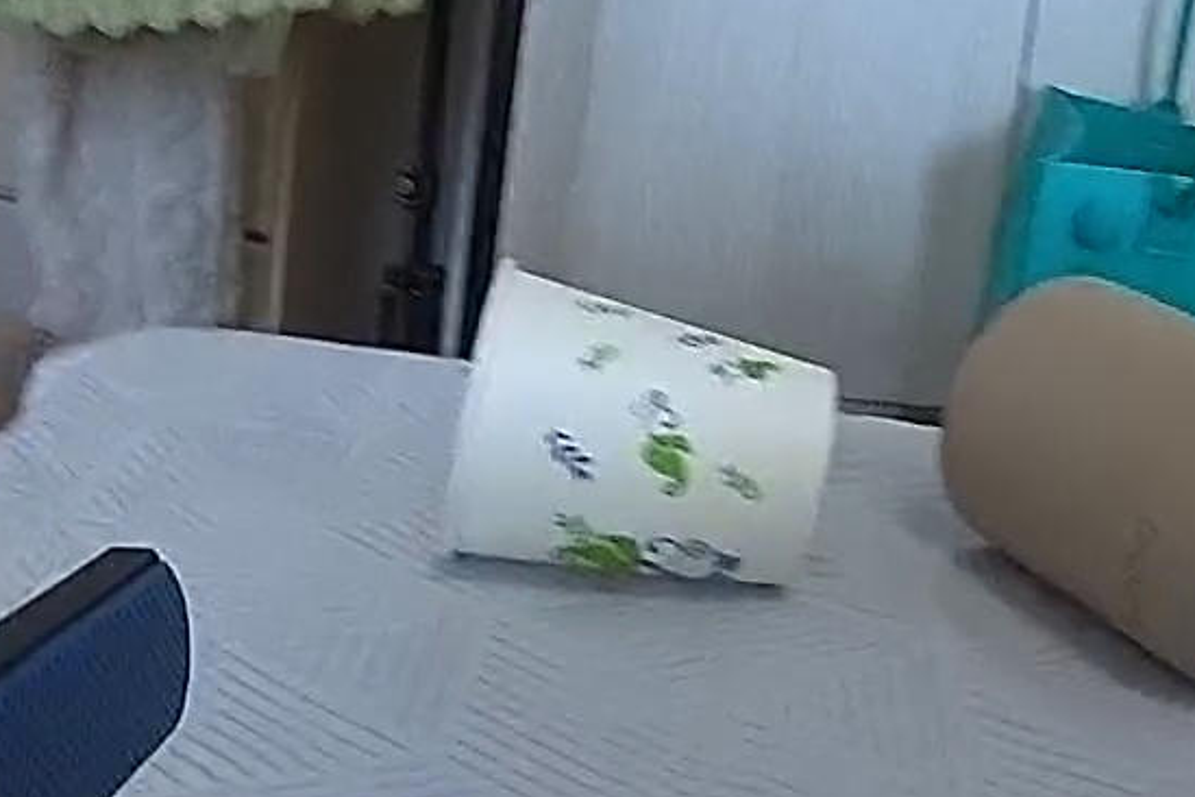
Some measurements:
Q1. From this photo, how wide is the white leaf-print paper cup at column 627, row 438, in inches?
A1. 3.1

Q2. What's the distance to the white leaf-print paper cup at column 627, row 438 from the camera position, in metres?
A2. 0.344

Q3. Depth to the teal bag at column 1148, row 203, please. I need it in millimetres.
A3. 905

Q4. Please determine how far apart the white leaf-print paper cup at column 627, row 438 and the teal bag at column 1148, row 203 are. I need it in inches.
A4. 24.7

